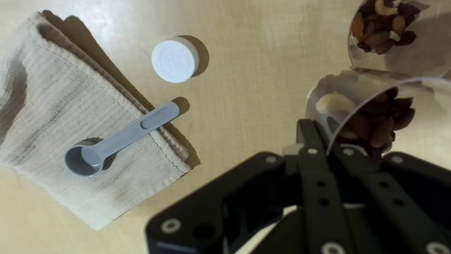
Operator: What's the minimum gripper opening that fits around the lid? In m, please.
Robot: 0.048
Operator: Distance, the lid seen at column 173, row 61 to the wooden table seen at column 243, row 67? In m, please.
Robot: 0.070
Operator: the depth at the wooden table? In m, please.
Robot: 0.310
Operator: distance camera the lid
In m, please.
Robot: 0.293
